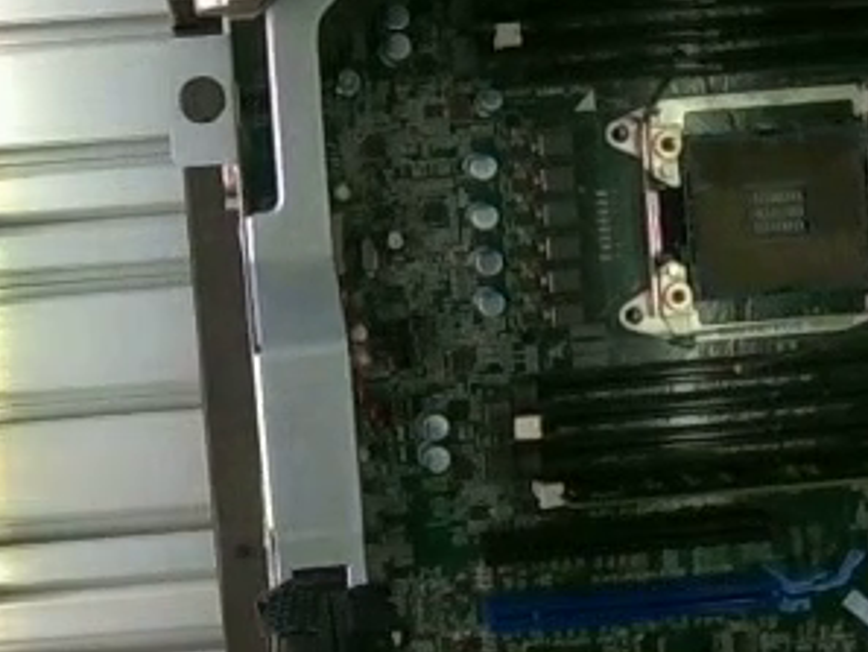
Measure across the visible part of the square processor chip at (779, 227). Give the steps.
Actual span ≈ 4.9 cm
Edge pixels: (775, 132), (782, 292)
Span in pixels = √((782 - 775)² + (292 - 132)²) = 160 px
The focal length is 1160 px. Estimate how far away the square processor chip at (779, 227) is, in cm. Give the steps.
Distance = focal length · actual span / span in pixels = 1160 · 4.9 / 160 = 35.5 cm
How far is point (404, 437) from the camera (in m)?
0.353
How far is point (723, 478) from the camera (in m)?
0.351
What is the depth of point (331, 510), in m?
0.203
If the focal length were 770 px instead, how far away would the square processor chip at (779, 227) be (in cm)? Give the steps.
Distance = focal length · actual span / span in pixels = 770 · 4.9 / 160 = 23.6 cm
